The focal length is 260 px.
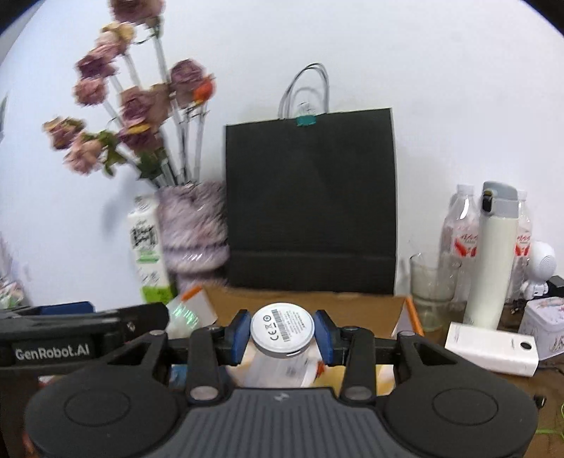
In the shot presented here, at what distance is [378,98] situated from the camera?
381mm

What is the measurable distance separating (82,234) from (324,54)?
2.766 ft

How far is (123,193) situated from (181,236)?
32.8 centimetres

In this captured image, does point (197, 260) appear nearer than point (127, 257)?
Yes

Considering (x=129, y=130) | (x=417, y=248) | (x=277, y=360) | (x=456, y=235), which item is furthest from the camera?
(x=417, y=248)

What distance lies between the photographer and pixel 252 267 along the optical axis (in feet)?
1.332

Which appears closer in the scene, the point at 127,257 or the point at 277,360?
the point at 277,360

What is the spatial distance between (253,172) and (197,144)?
0.676 feet

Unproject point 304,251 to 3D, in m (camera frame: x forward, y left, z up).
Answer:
(0.380, -0.031, 0.005)

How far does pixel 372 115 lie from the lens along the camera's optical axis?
29.5 centimetres

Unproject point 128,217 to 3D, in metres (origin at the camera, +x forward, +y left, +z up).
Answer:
(0.454, 0.307, 0.073)

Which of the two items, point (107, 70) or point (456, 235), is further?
point (456, 235)

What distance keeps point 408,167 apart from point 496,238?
203 millimetres

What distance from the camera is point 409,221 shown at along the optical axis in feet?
1.418

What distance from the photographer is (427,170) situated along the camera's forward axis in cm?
39.7

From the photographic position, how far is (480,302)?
0.298 meters

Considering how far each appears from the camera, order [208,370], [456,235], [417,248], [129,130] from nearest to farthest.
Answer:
[208,370] < [129,130] < [456,235] < [417,248]

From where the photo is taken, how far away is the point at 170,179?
39.7 cm

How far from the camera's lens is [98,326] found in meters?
0.096

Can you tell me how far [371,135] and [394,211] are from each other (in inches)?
4.15

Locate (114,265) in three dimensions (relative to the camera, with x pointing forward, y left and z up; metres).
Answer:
(0.652, 0.493, -0.033)

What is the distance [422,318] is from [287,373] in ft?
0.842

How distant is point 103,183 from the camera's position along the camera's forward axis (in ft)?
1.926
